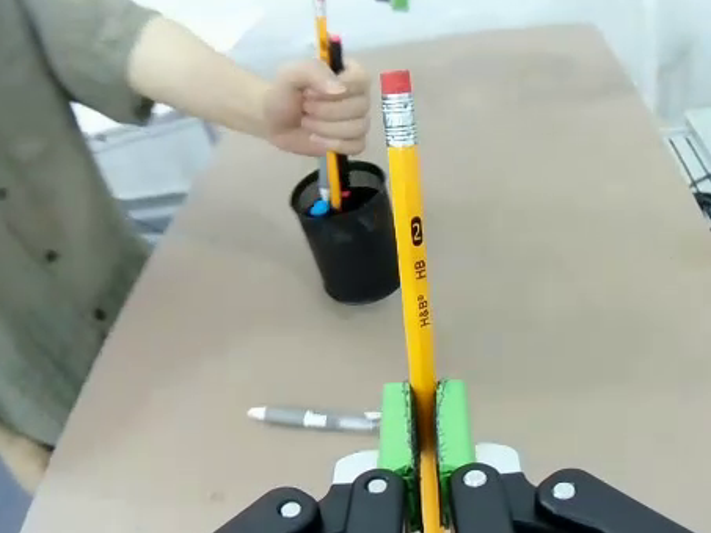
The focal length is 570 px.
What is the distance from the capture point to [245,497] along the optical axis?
381mm

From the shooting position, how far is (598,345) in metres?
0.403

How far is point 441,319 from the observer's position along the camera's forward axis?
465mm

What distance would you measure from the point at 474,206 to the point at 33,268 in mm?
531

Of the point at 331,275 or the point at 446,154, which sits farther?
the point at 446,154

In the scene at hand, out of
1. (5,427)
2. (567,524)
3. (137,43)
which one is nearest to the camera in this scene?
(567,524)

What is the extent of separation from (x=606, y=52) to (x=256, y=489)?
79.0 cm

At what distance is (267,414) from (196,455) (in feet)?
0.219

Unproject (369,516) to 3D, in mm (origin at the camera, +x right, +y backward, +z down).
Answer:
(2, -95, 45)

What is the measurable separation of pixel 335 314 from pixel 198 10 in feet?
4.915

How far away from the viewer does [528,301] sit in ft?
1.495

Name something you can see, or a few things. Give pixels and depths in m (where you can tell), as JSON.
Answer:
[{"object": "pen", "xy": [412, 248]}, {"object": "holder", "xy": [347, 245], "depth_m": 0.454}]

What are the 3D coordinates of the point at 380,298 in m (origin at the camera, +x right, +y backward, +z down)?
(0.022, -0.498, 0.028)

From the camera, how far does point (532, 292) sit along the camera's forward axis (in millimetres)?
462

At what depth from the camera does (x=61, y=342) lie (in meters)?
0.660

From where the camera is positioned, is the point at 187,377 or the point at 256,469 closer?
the point at 256,469

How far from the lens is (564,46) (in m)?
0.823

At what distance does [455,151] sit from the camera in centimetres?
64.8
